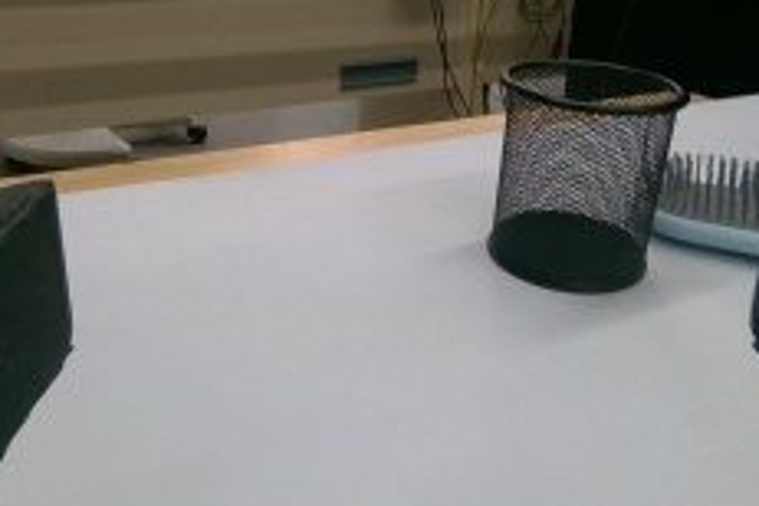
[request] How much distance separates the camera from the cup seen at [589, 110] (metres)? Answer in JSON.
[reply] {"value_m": 0.317}
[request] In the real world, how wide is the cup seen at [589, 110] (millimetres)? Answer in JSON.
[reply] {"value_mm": 74}
